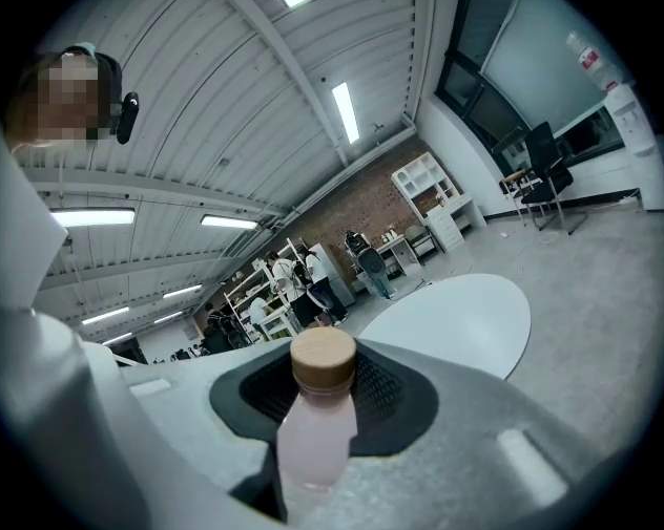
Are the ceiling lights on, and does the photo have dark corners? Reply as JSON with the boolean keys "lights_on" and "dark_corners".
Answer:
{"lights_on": true, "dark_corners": true}
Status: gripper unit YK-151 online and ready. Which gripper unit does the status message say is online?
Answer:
Unit YK-151
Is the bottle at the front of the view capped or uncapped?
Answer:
The bottle is capped.
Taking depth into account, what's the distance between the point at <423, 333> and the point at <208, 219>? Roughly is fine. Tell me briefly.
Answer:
It comes to 2.8m.
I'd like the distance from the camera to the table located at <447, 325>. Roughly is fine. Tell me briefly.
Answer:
It's about 0.3m away.
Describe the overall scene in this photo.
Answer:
A tilted wide-angle view shows a large indoor workspace with a ribbed ceiling, bright strip lights and a brick wall. A bottle is held up close at the gripper, with a round white table just beyond it. People, shelves and desks are in the background, and an office chair stands near the windows on the right.
